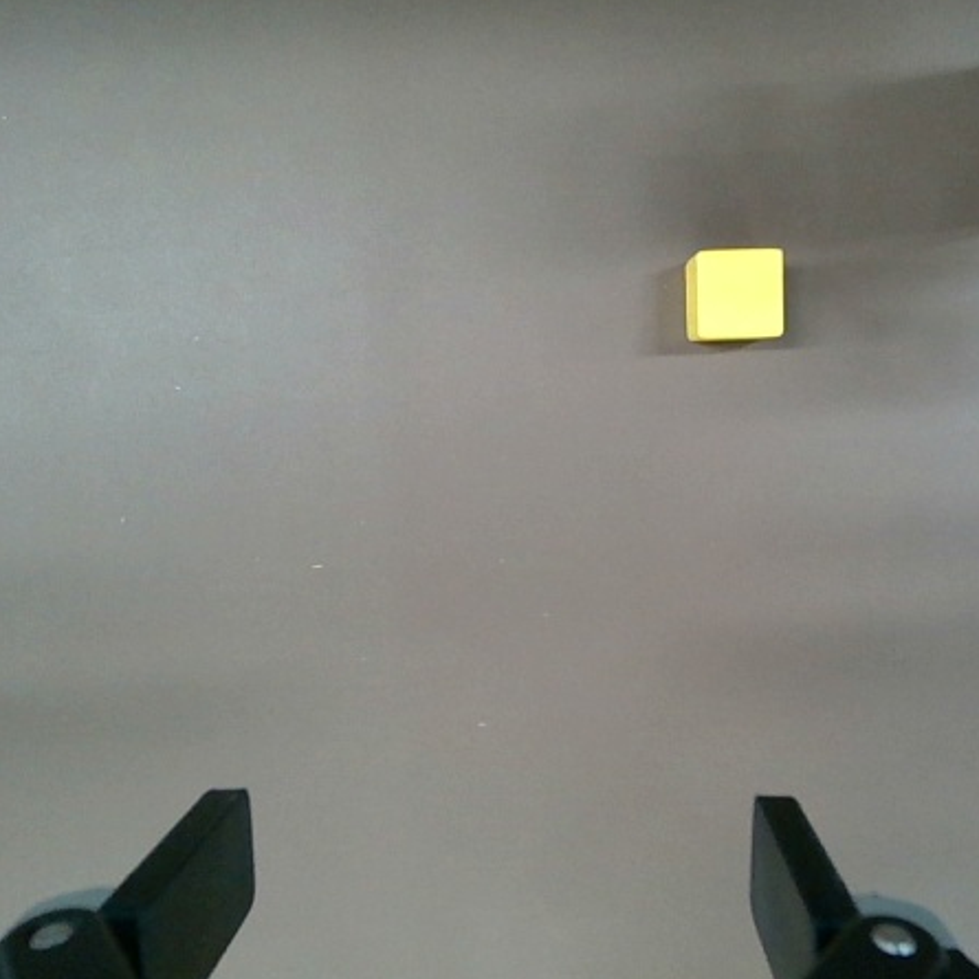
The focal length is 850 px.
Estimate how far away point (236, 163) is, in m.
0.523
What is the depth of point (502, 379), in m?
0.543
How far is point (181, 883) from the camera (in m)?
0.122
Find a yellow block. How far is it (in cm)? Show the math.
Position in the image: (733, 284)
Endpoints: (688, 297), (782, 293)
Apparent size = sqrt((782 - 688)**2 + (297 - 293)**2) = 94 px
Physical size ~ 5.4 cm
Depth = focal length * physical size / apparent size = 850 * 5.4 / 94 = 48.8 cm
